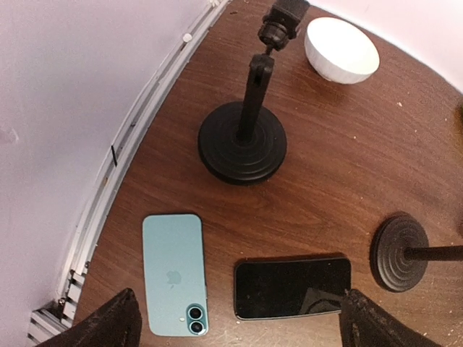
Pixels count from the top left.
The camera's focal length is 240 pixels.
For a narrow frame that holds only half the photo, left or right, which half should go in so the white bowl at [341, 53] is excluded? left
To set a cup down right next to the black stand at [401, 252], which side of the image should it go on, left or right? right
